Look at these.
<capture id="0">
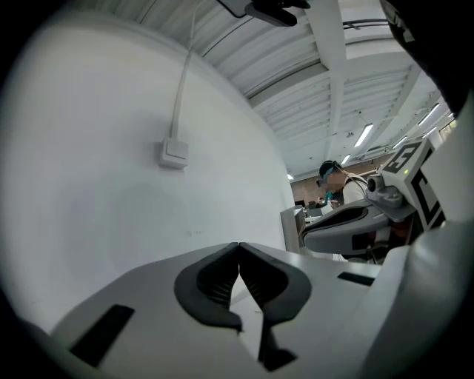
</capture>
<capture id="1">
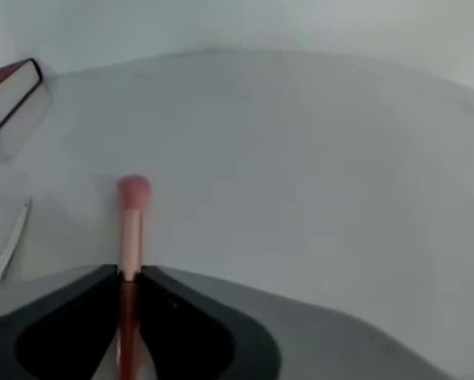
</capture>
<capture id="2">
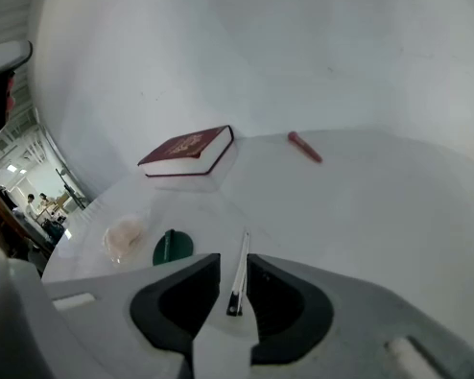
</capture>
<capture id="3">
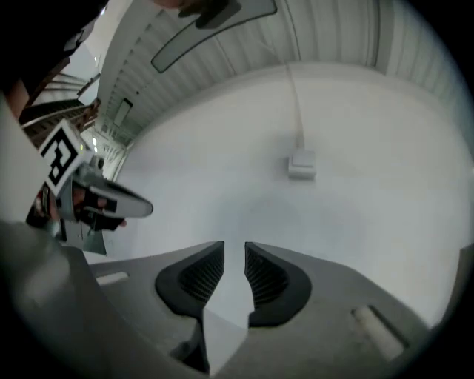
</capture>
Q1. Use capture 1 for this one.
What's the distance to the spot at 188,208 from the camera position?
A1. 5.8 inches.

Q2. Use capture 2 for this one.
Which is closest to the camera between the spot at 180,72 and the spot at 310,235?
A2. The spot at 310,235.

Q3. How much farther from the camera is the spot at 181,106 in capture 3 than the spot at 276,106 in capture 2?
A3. 35.1 inches.

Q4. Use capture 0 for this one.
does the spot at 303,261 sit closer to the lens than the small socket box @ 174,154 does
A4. Yes.

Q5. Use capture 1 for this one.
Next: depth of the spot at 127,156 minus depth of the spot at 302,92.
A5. -2.9 inches.

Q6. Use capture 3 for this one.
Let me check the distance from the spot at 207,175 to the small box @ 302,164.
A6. 15.5 inches.

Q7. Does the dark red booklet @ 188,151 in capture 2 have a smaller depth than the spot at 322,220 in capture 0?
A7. No.

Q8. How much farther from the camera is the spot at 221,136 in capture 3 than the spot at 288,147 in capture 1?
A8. 14.8 inches.

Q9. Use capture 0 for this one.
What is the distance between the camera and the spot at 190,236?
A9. 12.6 inches.

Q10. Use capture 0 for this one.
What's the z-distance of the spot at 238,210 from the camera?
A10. 21.2 inches.

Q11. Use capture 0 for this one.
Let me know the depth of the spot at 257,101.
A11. 47.2 inches.

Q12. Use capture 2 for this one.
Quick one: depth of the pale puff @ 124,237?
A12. 6.9 inches.

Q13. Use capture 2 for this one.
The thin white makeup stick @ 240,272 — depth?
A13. 4.9 inches.

